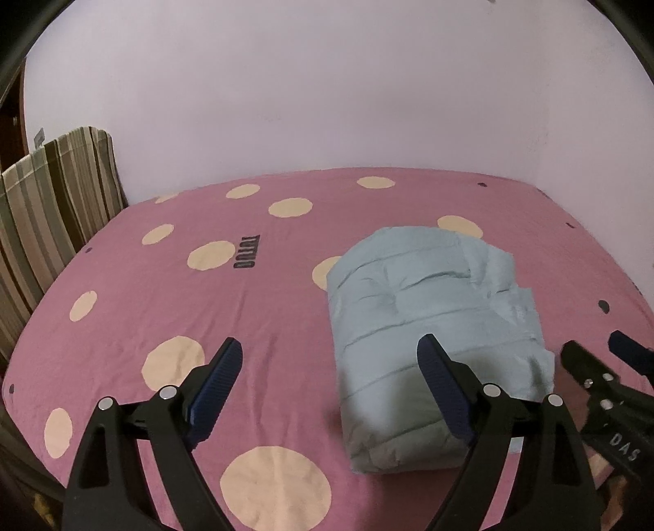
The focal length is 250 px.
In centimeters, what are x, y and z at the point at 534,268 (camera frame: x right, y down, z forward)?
(40.1, -1.2, 37.1)

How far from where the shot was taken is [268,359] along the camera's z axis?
28.1cm

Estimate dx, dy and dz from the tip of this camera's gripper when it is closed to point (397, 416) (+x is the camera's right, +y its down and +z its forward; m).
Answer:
(0.050, 0.069, 0.027)

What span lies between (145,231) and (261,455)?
67.4 centimetres

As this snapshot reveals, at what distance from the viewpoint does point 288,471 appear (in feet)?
0.586

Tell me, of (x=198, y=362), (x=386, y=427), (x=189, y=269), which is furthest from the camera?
(x=189, y=269)

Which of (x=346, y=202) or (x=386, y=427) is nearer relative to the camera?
(x=386, y=427)

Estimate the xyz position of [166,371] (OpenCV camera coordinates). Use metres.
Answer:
(-0.210, 0.125, 0.258)

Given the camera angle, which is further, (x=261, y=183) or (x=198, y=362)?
(x=261, y=183)

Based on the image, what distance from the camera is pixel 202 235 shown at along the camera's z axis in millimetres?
517

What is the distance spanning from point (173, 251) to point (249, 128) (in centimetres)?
48.7

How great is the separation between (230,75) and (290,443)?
0.921 m

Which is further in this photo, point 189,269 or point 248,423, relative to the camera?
point 189,269

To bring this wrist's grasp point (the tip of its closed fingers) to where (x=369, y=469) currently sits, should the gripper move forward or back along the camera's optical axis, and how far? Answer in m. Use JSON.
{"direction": "forward", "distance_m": 0.024}

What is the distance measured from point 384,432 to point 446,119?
882mm

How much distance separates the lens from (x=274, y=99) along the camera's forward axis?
0.638m

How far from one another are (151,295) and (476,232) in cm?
65.7

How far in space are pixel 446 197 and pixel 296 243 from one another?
41.9cm

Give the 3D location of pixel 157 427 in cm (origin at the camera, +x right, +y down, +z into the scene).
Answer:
(-4.9, 4.4, 4.9)

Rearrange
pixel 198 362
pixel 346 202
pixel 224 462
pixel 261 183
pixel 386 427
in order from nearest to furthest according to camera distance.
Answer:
1. pixel 386 427
2. pixel 224 462
3. pixel 198 362
4. pixel 346 202
5. pixel 261 183

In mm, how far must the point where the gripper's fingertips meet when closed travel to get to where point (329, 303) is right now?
199

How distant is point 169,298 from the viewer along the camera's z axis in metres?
0.366

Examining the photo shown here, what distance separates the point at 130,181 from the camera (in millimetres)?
767

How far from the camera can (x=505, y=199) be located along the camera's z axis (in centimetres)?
60.5

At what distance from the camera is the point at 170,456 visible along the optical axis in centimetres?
4.1

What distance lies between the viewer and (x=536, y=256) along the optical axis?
0.396m

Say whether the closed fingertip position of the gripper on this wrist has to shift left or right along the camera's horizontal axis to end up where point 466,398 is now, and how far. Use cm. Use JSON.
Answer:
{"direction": "right", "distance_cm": 4.4}
